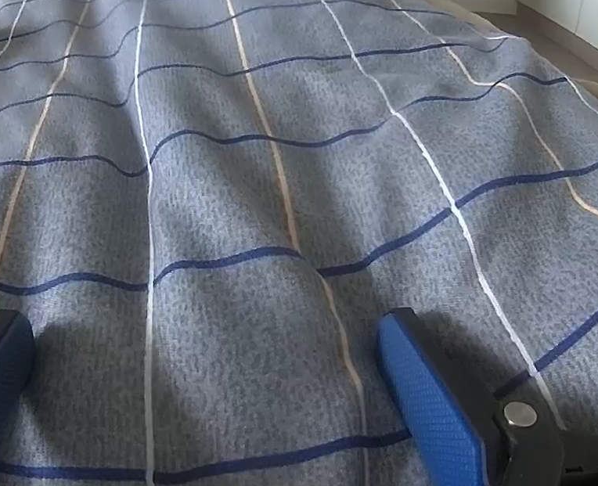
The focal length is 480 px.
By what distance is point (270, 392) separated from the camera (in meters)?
0.10

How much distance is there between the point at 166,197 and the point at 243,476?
0.08 m

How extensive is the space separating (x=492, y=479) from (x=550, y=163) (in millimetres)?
111

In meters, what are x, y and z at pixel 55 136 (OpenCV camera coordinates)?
(-0.086, -0.037, 0.153)

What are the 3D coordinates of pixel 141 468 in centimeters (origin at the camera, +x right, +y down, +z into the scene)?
(-2.8, 4.4, 8.1)

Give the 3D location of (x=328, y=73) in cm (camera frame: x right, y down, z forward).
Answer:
(1.3, -6.8, 18.7)

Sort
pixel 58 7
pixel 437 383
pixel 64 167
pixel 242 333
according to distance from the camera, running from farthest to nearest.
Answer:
pixel 58 7
pixel 64 167
pixel 242 333
pixel 437 383

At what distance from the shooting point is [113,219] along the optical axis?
128 mm

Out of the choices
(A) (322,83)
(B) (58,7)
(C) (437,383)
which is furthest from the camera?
(B) (58,7)

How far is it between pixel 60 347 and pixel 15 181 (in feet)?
0.23

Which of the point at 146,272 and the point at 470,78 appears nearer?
the point at 146,272

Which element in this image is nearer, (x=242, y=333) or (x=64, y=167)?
(x=242, y=333)

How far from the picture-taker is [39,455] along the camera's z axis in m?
0.08

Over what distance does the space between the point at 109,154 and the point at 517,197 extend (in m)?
0.13

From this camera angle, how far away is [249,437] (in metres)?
0.09

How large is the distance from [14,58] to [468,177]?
0.764ft

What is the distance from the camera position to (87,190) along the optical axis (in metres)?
0.13

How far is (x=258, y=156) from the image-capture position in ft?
0.48

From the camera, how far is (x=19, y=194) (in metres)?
0.13

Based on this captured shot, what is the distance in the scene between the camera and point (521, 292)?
108mm

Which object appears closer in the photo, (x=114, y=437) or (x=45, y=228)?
(x=114, y=437)

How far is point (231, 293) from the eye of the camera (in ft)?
0.36

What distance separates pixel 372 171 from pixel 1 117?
15.0cm
